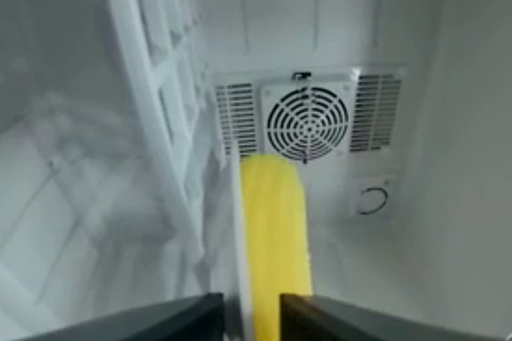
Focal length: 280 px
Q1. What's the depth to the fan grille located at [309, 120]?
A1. It's about 26.1 cm away.

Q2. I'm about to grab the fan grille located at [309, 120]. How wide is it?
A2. 8.2 cm, roughly.

